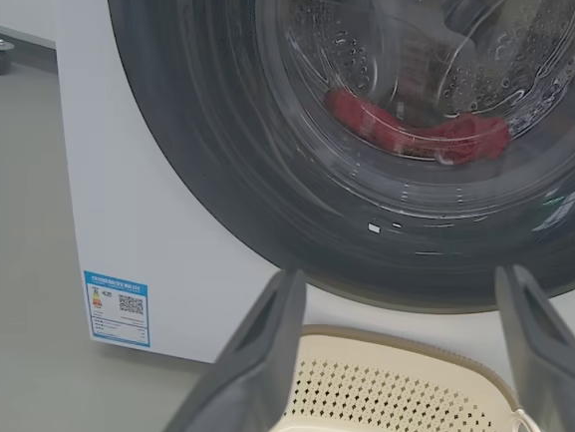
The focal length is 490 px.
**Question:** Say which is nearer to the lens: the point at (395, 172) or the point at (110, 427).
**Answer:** the point at (395, 172)

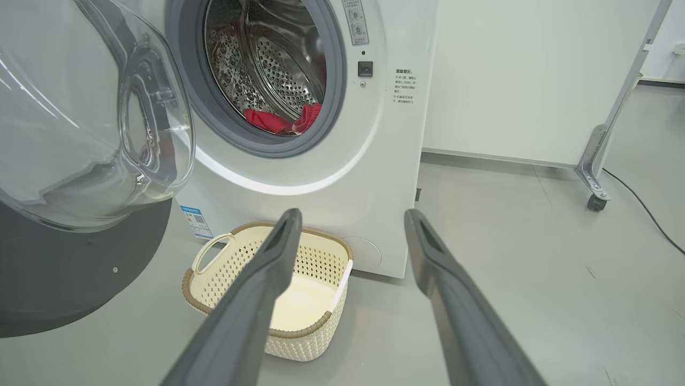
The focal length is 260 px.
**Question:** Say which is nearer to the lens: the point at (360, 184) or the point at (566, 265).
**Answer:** the point at (360, 184)

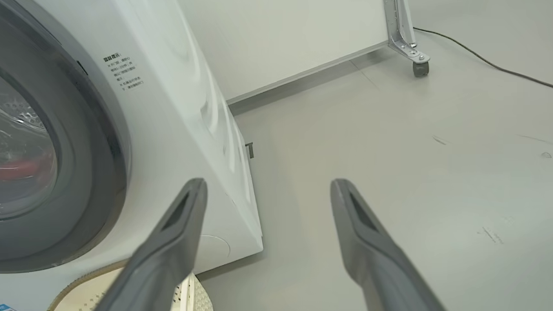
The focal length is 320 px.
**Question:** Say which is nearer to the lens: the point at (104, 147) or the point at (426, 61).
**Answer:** the point at (104, 147)

